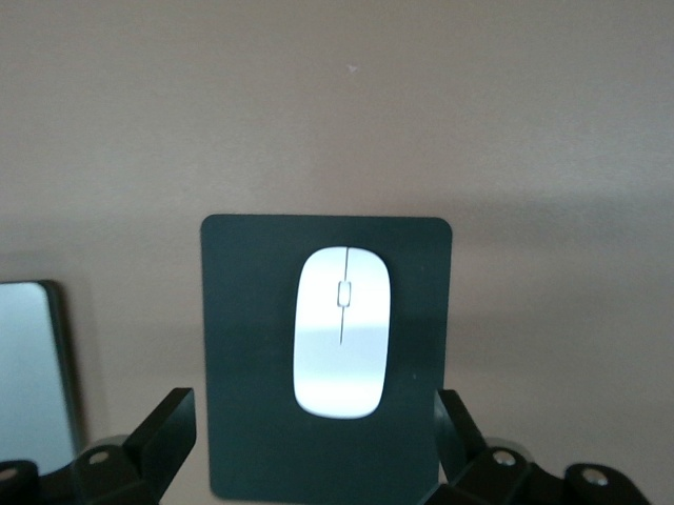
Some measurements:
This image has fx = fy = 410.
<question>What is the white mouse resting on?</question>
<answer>The white mouse is on a dark rectangular pad.</answer>
<question>Is the mouse at (341,331) right of the gripper or left of it?</question>
<answer>right</answer>
<question>What distance along the pointing axis separates the jaws from the mouse at (341,331)? A rough figure will do.</question>
<answer>~9 cm</answer>
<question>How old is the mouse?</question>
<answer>I can't tell the mouse's age from the photo.</answer>
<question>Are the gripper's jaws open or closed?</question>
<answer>Open</answer>
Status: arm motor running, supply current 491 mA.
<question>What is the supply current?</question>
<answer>The supply current is 491 mA.</answer>
